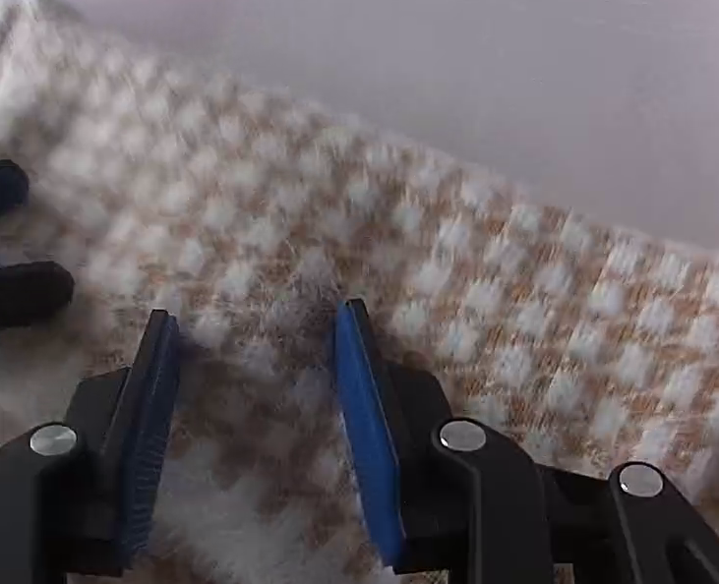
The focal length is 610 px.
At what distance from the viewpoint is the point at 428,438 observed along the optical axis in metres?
0.088

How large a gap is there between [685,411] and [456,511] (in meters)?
0.076

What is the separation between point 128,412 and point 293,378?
51mm

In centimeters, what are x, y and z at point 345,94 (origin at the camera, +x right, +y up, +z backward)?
(-0.4, 6.4, -19.1)

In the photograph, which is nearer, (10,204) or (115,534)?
(115,534)

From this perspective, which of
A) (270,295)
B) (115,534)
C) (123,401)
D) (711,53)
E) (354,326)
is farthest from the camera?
(711,53)

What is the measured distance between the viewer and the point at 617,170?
170 millimetres

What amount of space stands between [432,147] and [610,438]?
100mm

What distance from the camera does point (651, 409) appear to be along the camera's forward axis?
12.5 cm

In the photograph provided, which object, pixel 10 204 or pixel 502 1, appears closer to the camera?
pixel 10 204

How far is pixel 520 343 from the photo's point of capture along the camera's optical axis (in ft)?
0.441

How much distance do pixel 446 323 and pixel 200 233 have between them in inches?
2.53

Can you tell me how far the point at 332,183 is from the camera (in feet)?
0.493

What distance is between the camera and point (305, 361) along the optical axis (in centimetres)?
13.6

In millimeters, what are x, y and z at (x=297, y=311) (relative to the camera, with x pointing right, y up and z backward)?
(-14, -4, -139)

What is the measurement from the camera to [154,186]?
15.4 centimetres

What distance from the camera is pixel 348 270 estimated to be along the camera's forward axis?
142mm

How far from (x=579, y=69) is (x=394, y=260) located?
102 mm

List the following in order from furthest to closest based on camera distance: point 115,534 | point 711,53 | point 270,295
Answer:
point 711,53 > point 270,295 > point 115,534

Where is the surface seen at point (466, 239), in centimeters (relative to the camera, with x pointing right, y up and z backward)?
(2.6, 1.2, -14.4)

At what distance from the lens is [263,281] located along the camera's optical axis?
14.2 centimetres

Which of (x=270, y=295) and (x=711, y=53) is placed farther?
(x=711, y=53)

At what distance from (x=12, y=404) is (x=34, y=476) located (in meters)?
0.089
